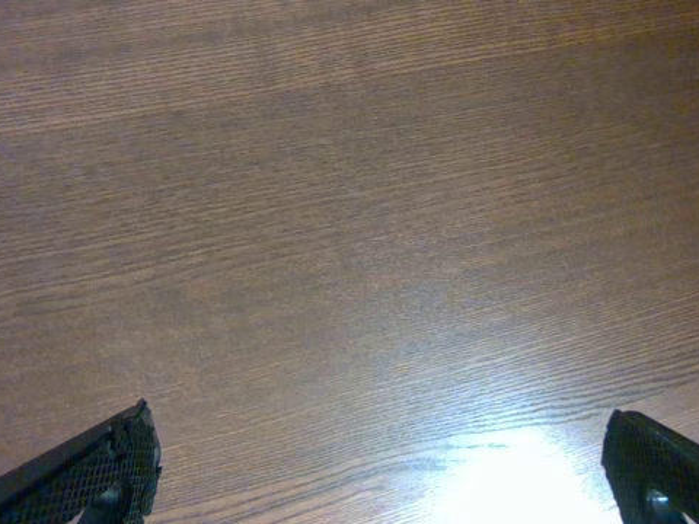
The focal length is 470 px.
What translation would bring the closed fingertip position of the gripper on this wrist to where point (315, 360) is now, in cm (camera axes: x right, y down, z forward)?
(-2.9, 3.0, 21.7)

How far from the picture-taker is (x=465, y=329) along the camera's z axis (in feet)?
1.071

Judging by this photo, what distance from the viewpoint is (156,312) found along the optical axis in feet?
0.977

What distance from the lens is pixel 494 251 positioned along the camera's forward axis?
32.9 cm

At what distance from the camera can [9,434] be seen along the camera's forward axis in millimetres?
288

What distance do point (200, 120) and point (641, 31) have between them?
331 millimetres

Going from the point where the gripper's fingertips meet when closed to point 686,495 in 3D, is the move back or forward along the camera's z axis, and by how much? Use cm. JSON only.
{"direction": "back", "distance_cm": 2.7}

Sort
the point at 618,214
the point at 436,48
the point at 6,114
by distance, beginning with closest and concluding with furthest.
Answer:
the point at 6,114, the point at 436,48, the point at 618,214

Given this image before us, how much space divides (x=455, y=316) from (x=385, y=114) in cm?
14.6

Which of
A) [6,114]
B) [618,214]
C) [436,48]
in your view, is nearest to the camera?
[6,114]

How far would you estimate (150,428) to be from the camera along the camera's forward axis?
0.317 feet

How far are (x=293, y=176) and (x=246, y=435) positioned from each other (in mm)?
169

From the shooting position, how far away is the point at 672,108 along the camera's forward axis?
0.348 m

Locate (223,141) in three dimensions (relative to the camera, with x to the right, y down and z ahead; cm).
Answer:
(-7.8, -7.5, 30.1)

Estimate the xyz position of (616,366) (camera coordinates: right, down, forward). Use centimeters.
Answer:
(20.4, 8.0, 34.5)

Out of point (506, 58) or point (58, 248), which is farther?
point (506, 58)

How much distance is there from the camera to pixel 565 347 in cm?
33.8

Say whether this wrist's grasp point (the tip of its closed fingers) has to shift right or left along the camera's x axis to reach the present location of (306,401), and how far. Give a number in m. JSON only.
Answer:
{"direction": "left", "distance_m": 0.034}

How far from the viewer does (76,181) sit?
29.0 centimetres

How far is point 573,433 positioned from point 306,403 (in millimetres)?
200

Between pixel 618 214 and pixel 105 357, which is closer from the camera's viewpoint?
pixel 105 357

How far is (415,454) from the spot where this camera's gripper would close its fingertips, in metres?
0.252

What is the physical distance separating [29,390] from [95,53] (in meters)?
0.203

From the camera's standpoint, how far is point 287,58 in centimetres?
30.6

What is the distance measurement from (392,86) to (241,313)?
180 millimetres

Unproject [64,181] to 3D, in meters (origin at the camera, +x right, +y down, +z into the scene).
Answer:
(-0.167, -0.048, 0.289)

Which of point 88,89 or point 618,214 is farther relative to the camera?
point 618,214
